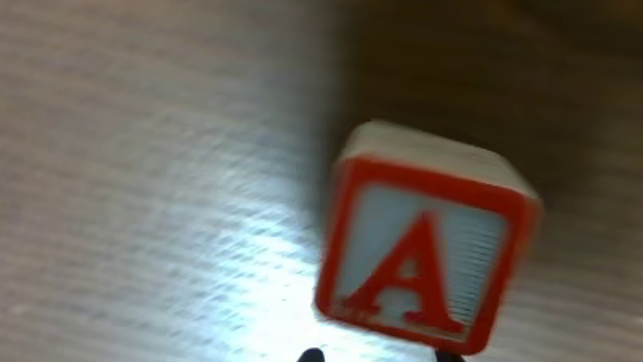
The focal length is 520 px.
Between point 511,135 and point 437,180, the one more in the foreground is point 437,180.
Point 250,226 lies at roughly 11.3cm from the camera.
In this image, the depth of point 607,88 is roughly 9.5cm.
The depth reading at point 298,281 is 11.5cm.
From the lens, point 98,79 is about 11.0cm away.
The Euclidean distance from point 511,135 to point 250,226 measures 5.7cm.
